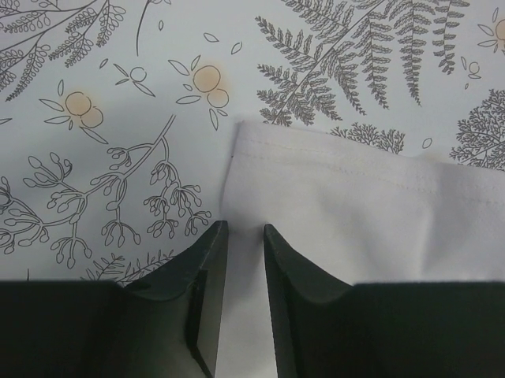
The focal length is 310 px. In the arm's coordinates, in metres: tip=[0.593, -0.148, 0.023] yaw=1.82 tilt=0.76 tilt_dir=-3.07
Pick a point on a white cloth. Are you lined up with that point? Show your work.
White cloth: pixel (374, 214)
Going straight down, the gripper lands at: (242, 227)
Offset right in the image ≈ 0.067 m
Offset up in the image ≈ 0.006 m
Image right, in the arm's axes = (cos(yaw), sin(yaw)) = (cos(1.82), sin(1.82)) = (-0.247, 0.969)
Image up, in the arm's axes = (-sin(yaw), cos(yaw)) = (-0.969, -0.247)
Move = offset right * image right + offset up * image up = 0.067 * (-0.247, 0.969) + 0.006 * (-0.969, -0.247) = (-0.022, 0.063) m
Target = tip + move = (0.593, -0.148) + (-0.022, 0.063) = (0.571, -0.085) m
Distance to move = sqrt((-0.022)^2 + 0.063^2) = 0.067 m
Lined up (within 0.02 m)? 0.067 >= 0.02, so no
